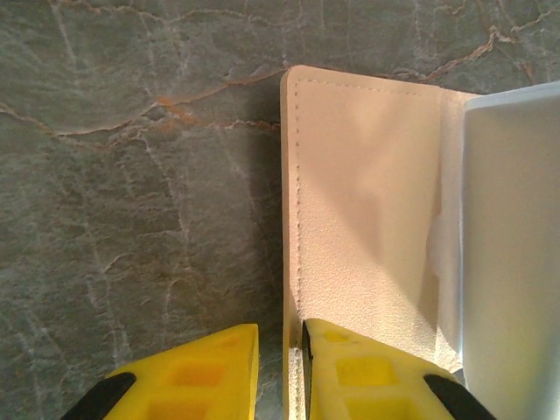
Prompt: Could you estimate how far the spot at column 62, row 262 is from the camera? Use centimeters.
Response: roughly 8.1cm

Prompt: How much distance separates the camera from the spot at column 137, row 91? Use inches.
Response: roughly 3.3in

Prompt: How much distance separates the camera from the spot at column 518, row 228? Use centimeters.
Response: roughly 9.7cm

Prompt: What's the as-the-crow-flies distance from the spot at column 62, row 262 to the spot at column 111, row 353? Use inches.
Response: roughly 1.0in

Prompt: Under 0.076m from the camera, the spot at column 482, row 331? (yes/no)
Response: no

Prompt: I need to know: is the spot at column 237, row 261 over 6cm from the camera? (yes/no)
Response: yes

